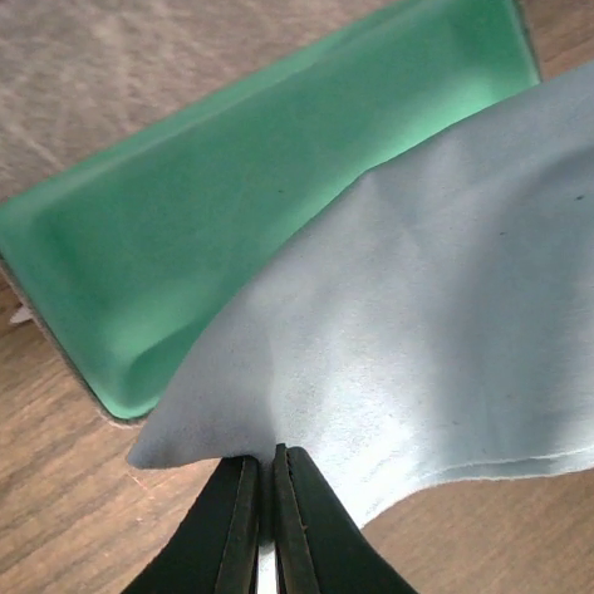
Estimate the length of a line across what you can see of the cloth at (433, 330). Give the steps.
Actual span ≈ 6.5 cm
Endpoints: (363, 177), (502, 478)
Span in pixels = √((502 - 363)² + (478 - 177)²) = 332 px
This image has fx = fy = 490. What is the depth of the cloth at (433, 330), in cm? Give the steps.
Depth = focal length × actual span / span in pixels = 490 × 6.5 / 332 = 9.6 cm
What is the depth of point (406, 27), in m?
0.150
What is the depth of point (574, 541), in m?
0.214
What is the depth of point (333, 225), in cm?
9.0
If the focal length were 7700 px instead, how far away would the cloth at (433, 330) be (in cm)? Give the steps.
Depth = focal length × actual span / span in pixels = 7700 × 6.5 / 332 = 150.8 cm
